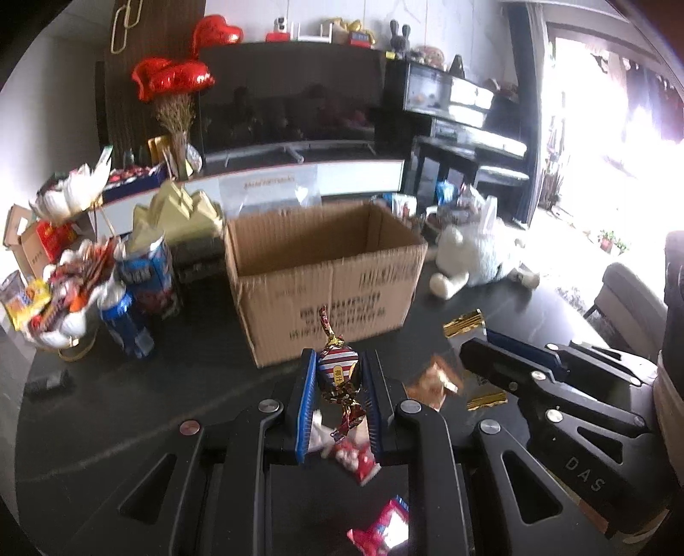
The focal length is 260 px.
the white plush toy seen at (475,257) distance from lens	18 in
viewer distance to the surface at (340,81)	50 in
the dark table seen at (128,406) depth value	10 in
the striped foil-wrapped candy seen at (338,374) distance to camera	4 in
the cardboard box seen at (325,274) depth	11 in
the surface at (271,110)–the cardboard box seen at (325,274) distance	60 in
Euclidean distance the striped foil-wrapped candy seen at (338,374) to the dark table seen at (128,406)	14 in
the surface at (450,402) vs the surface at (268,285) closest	The surface at (268,285)
